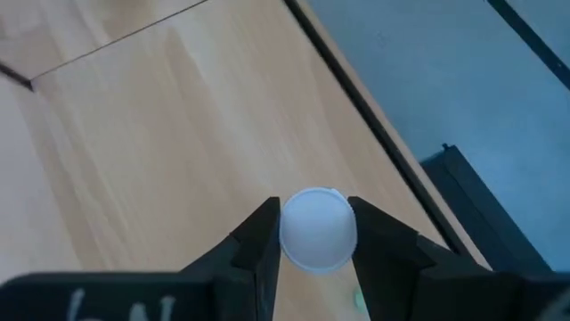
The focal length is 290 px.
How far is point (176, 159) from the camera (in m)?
0.200
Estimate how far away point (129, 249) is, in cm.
18.6
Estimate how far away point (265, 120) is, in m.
0.206
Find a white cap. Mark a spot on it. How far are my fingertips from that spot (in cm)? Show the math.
Where the fingertips would meet: at (313, 208), depth ≈ 10.9 cm
White cap: at (317, 226), depth ≈ 9.0 cm
Ahead = object depth - fingertip depth = 9.0 - 10.9 = -1.9 cm
Right of the fingertips ≈ 0.0 cm
Down from the fingertips ≈ 0.3 cm
Distance = sqrt(ahead^2 + right^2 + down^2) = sqrt((-1.9)^2 + 0.0^2 + 0.3^2) = 1.9 cm
